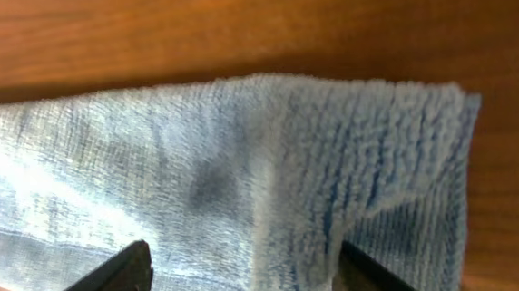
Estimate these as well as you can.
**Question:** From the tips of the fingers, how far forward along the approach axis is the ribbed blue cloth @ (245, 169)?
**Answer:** 2.1 cm

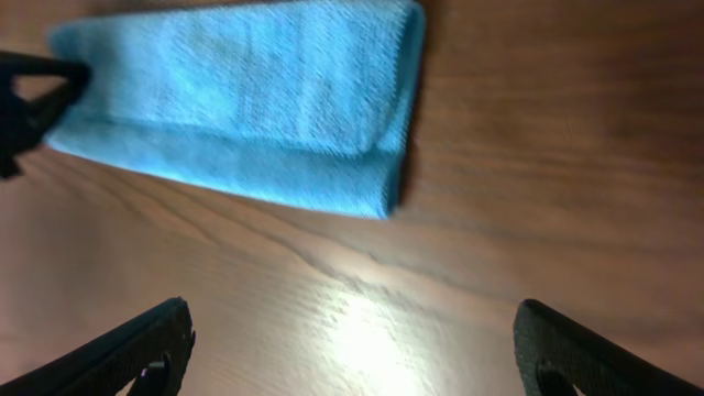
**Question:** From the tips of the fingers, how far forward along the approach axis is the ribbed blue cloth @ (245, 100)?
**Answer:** 14.3 cm

